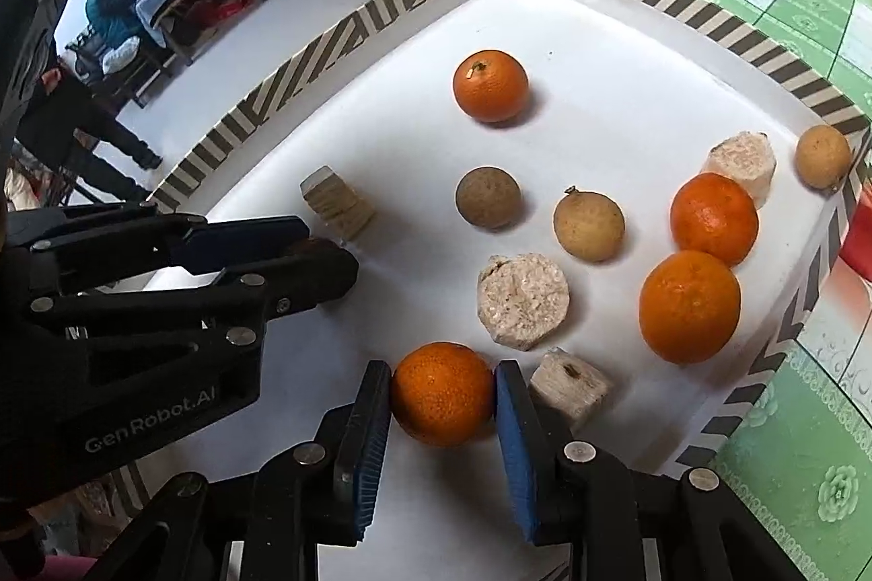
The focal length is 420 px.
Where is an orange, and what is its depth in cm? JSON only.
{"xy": [441, 387], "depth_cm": 10.8}
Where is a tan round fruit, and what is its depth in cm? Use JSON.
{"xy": [591, 226], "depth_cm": 12.3}
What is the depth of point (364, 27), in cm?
18.5
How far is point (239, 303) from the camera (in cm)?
9.9
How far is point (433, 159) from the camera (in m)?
0.172
